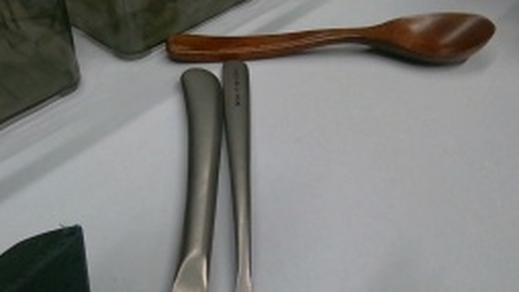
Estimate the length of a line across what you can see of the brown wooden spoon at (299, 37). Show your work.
True span ≈ 17.4 cm
Endpoints: (170, 37), (489, 37)
Span in pixels = 489 - 170 = 319 px
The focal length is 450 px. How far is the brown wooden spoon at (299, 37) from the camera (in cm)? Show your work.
Distance = focal length · true span / span in pixels = 450 · 17.4 / 319 = 24.5 cm
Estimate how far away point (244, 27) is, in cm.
25.0
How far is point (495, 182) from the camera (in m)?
0.198
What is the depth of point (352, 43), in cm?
25.3
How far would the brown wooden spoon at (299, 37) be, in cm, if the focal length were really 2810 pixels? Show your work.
Distance = focal length · true span / span in pixels = 2810 · 17.4 / 319 = 153.3 cm
